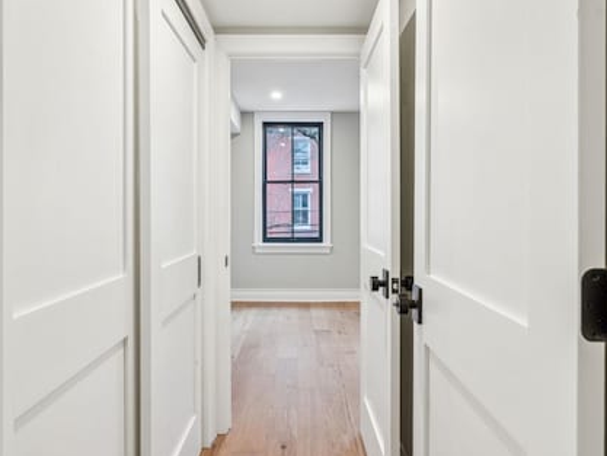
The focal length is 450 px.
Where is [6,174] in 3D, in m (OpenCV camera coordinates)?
(-0.52, -0.10, 0.79)

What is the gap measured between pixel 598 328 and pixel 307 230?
18.1 ft

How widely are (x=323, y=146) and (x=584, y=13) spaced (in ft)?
17.7

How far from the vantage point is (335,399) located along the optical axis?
2.86m

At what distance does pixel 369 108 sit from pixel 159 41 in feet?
3.34

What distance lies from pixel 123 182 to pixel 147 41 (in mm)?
468

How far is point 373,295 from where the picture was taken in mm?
2027

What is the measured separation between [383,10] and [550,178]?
1.27 metres

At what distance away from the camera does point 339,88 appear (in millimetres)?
4656

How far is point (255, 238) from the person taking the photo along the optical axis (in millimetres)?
5986

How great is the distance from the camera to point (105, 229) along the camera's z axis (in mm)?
1236

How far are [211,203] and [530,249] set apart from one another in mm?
1841

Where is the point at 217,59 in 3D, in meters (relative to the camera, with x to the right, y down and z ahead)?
(-0.45, -0.90, 2.36)

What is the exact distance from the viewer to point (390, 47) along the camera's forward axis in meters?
1.54

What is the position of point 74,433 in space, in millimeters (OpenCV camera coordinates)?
(-532, 477, 1072)

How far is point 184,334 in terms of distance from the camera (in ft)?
6.42

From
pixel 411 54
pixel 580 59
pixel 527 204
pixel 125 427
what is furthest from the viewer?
pixel 411 54

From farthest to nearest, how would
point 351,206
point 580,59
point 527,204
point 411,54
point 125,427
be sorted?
point 351,206 → point 411,54 → point 125,427 → point 527,204 → point 580,59

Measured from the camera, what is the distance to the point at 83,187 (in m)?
1.11

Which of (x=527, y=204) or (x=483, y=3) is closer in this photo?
(x=527, y=204)

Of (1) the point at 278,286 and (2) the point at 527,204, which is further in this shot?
(1) the point at 278,286

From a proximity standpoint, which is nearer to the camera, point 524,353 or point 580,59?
point 580,59

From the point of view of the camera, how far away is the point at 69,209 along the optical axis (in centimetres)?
103
